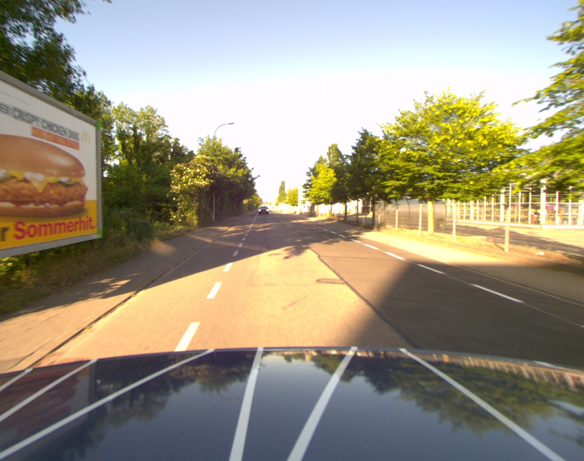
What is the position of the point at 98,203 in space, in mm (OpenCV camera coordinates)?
(-4742, -645, 6240)

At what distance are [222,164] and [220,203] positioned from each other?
6.48 metres

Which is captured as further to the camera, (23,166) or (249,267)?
(249,267)

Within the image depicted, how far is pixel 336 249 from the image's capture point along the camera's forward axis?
1102 centimetres

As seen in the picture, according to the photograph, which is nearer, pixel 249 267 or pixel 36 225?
pixel 36 225

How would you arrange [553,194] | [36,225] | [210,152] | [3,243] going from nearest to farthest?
[3,243], [36,225], [553,194], [210,152]

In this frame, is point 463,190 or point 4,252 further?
point 463,190

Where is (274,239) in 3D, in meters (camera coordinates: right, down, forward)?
(-0.91, 0.42, 13.46)

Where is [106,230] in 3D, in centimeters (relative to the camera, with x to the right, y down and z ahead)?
(-519, 0, 722)

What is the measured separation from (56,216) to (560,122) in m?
12.4

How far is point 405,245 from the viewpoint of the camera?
13.5m

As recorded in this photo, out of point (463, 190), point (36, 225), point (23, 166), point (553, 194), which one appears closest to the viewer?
point (23, 166)

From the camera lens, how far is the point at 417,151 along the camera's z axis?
13675 millimetres

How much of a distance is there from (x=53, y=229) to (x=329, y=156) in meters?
46.4

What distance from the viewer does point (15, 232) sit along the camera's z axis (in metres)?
4.01

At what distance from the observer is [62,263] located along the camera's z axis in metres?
5.23

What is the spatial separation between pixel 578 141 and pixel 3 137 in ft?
38.6

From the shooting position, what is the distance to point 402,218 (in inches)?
914

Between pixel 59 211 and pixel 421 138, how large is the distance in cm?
1358

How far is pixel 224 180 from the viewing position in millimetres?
20957

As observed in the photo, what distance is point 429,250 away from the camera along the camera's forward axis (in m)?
12.1

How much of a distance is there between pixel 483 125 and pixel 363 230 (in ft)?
31.3

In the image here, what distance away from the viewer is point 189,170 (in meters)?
16.7
